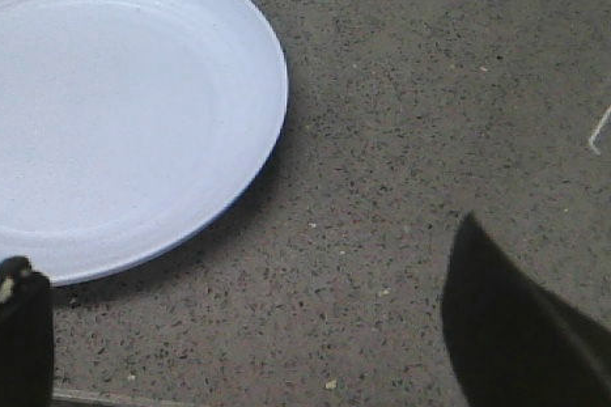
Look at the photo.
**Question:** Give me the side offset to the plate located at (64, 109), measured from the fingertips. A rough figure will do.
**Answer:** For the plate: 9 centimetres to the left.

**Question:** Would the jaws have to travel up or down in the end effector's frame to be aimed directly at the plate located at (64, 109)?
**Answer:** It's down.

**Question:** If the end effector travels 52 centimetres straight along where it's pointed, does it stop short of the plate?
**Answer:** no

